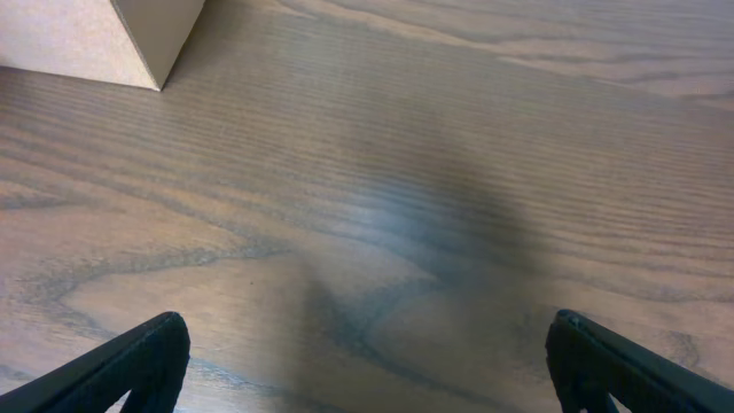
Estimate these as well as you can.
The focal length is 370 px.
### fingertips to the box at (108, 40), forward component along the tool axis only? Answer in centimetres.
14.9 centimetres

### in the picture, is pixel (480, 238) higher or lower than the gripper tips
higher

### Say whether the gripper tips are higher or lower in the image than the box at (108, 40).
lower

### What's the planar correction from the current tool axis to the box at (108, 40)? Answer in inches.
5.6 inches to the left; 2.7 inches up

